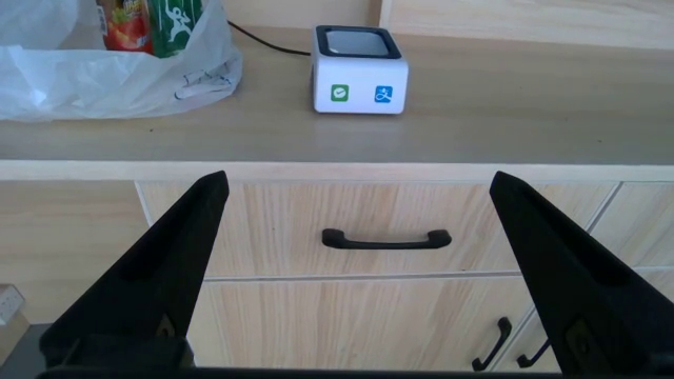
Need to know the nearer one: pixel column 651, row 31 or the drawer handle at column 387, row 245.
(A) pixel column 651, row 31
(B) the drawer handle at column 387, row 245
B
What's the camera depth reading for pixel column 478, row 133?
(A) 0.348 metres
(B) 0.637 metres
A
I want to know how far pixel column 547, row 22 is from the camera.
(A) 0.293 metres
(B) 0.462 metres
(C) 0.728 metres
C
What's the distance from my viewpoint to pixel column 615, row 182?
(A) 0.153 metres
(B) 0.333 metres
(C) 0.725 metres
B
